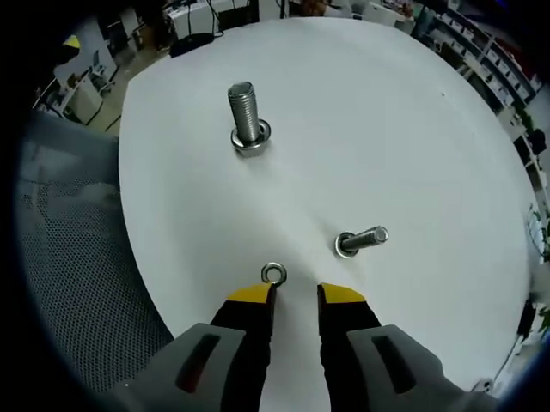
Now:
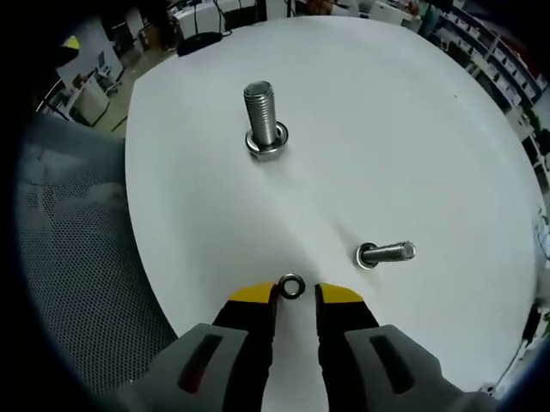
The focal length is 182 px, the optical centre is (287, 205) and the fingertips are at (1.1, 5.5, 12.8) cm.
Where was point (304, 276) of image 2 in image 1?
[288, 266]
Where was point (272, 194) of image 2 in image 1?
[256, 189]
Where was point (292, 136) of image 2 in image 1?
[276, 134]
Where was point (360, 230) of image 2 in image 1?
[341, 223]
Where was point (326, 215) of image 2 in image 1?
[307, 208]
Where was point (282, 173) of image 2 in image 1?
[265, 169]
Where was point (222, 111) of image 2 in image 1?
[210, 110]
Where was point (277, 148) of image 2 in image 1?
[260, 144]
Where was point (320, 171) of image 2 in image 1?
[302, 166]
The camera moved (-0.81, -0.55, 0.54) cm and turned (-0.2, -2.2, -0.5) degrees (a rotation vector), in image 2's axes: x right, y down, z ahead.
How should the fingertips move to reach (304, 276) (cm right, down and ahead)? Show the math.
Same point in image 1: (288, 266)
Lens distortion: small
Corrected for the turn = (288, 266) rotated by (0.2, 2.2, 0.5) degrees = (294, 265)
Disparity in y = 265 - 276 = -11 px
Pixels from centre = 265 - 205 = 60 px
Depth = (focal length × move down - pixels from centre × move ahead) / disparity = (182 × (-0.55) - 60 × 0.54) / (-11) = (-100.1 - 32.4) / (-11) = -132.5 / (-11) = 12.0 cm
Right of the camera ≈ 1.2 cm
Down from the camera ≈ 4.9 cm
From the fingertips = (right, down, depth) - fingertips = (1.2, 4.9, 12.0) - (1.1, 5.5, 12.8) = (0.1, -0.6, -0.8) cm
Between the fingers? yes
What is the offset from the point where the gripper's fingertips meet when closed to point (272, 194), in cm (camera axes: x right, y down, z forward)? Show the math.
Same point in image 1: (256, 189)
Lens distortion: small
Corrected for the turn = (256, 189) rotated by (0.2, 2.2, 0.5) degrees = (263, 188)
Disparity in x = 263 - 272 = -9 px, too small to triangulate
Depth by eye ≈ 14.7 cm
Right of the camera = (x - centre x) × depth / focal length = (272 - 287) × 14.7 / 182 = -1.2 cm
Down from the camera = (y - centre y) × depth / focal length = (194 - 205) × 14.7 / 182 = -0.9 cm
From the fingertips = (right, down, depth) - fingertips = (-1.2, -0.9, 14.7) - (1.1, 5.5, 12.8) = (-2.3, -6.4, 1.9) cm
Between the fingers? no
